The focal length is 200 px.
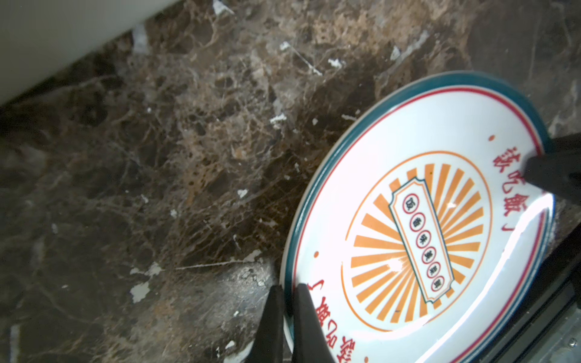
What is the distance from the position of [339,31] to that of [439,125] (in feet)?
0.22

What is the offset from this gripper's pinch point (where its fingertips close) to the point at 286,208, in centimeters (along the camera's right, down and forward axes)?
(0.0, -3.7, 1.8)

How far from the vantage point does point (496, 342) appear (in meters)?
0.19

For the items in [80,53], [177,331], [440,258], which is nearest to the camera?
[80,53]

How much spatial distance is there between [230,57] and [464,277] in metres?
0.20

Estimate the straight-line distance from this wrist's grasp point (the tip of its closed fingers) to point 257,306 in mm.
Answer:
34

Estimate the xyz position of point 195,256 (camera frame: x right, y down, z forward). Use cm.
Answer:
(-4.8, 3.6, 10.4)

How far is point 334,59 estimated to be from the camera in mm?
105

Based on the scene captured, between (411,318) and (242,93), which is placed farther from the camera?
(411,318)

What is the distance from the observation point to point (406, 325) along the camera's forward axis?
0.14m

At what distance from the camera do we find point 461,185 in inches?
4.89

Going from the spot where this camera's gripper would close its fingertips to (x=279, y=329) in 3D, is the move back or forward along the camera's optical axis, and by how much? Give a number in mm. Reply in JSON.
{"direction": "back", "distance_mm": 26}

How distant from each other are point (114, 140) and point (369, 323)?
16.4 centimetres

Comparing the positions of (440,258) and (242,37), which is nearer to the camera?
(242,37)

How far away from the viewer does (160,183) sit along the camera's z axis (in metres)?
0.10

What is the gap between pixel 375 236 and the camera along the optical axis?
0.12 meters

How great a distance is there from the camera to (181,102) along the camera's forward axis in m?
0.09

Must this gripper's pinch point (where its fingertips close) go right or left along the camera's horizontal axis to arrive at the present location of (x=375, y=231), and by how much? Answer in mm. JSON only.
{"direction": "right", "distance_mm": 50}

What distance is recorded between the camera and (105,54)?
0.08m

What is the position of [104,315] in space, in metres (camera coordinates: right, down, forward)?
(-0.089, 0.061, 0.098)

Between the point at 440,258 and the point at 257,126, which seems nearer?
the point at 257,126

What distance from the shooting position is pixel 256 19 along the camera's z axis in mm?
93

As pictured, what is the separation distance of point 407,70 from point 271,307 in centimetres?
13.5

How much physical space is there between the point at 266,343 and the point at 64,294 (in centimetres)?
10.0

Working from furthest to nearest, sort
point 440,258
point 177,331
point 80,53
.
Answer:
point 440,258 → point 177,331 → point 80,53

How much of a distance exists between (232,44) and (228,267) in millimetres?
103

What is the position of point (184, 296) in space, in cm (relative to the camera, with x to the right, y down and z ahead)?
(-5.4, 5.7, 10.7)
